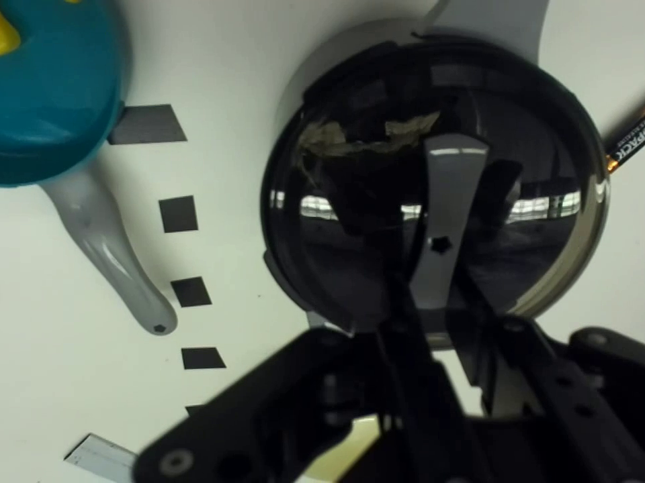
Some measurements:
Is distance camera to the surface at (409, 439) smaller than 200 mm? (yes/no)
yes
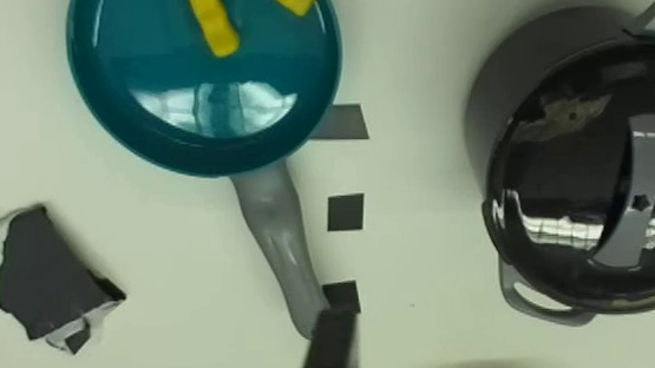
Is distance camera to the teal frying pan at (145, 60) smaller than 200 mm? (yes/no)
no
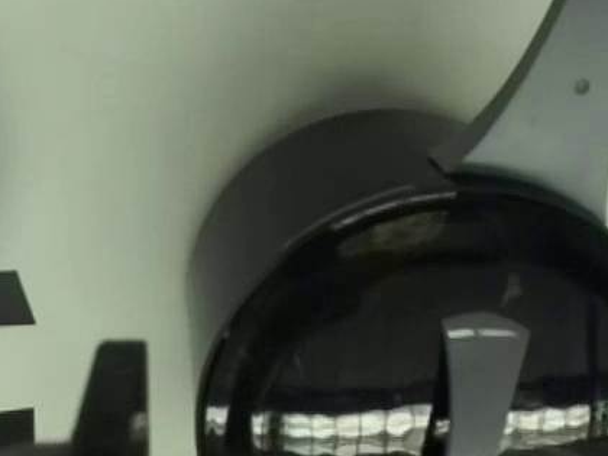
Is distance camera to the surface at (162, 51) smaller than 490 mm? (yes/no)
yes
